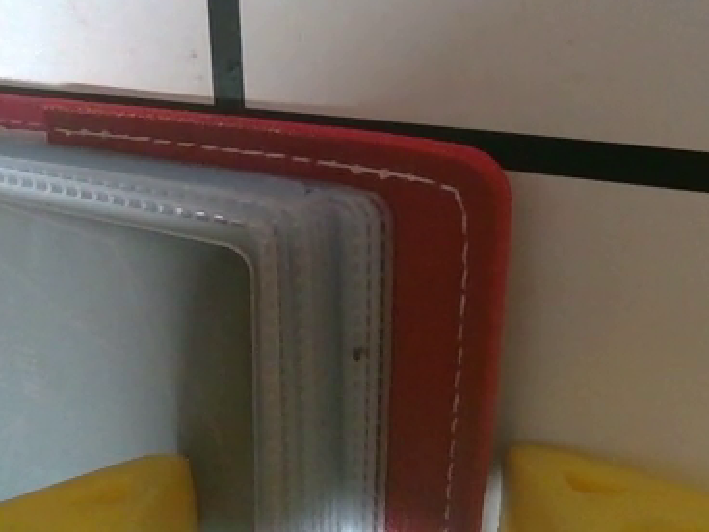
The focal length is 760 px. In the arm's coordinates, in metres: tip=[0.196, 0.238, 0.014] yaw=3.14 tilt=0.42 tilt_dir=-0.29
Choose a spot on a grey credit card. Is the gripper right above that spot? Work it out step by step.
Grey credit card: pixel (78, 334)
Going straight down, the gripper lands at: (343, 487)
Gap right in the image ≈ -0.031 m
Gap up in the image ≈ 0.019 m
Image right, in the arm's axes = (cos(yaw), sin(yaw)) = (cos(3.14), sin(3.14)) = (-1.000, 0.002)
Image up, in the arm's axes = (-sin(yaw), cos(yaw)) = (-0.002, -1.000)
Move = gap right · image right + gap up · image up = -0.031 · (-1.000, 0.002) + 0.019 · (-0.002, -1.000) = (0.031, -0.019) m
Goal = tip + move = (0.196, 0.238) + (0.031, -0.019) = (0.227, 0.219) m
Length of the move = √(0.031² + (-0.019)²) = 0.036 m
Lined up (within 0.02 m)? 0.036 ≥ 0.02, so no
